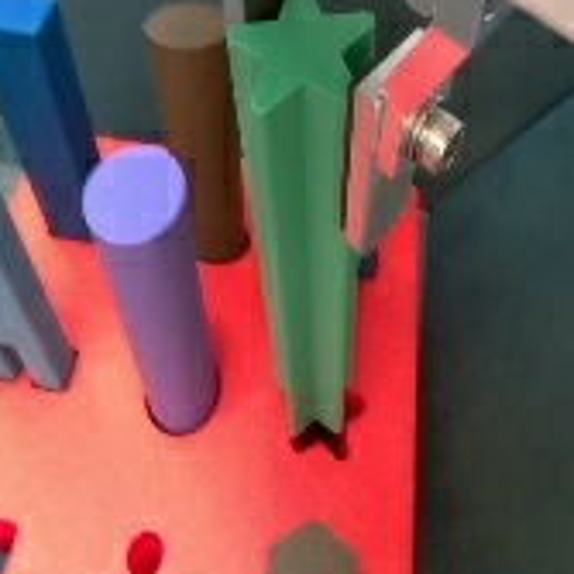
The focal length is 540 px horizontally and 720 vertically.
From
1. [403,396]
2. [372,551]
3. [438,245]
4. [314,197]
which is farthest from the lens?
[438,245]

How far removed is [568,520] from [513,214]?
0.446 ft

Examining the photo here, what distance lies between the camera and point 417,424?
292 mm

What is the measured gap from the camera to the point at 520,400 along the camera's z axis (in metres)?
0.248

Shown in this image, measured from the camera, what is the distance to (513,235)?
11.56 inches

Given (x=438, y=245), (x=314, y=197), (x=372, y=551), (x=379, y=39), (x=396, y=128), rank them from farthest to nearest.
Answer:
(x=438, y=245) > (x=379, y=39) > (x=372, y=551) > (x=314, y=197) > (x=396, y=128)

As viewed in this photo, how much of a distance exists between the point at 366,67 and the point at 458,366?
0.184m

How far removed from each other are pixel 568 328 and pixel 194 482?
0.579ft

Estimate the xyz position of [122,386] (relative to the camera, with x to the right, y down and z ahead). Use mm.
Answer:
(-77, 35, 252)

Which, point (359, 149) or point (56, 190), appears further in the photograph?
point (56, 190)

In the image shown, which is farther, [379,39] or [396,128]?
[379,39]

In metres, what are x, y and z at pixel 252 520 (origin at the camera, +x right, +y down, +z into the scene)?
(-0.014, 0.073, 0.225)

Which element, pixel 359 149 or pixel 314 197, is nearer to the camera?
pixel 359 149

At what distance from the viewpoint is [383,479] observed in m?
0.233

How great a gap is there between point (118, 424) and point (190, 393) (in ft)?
0.141

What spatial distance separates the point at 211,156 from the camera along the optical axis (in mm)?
238

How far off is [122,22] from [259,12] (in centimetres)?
25.0

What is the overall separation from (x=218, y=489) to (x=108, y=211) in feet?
0.352

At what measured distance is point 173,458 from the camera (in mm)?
237

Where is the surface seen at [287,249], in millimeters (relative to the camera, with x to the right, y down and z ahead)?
(0, -8, 159)

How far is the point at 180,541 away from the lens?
8.72 inches

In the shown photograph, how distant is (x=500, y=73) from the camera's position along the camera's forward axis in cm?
30.5

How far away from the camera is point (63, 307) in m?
0.271
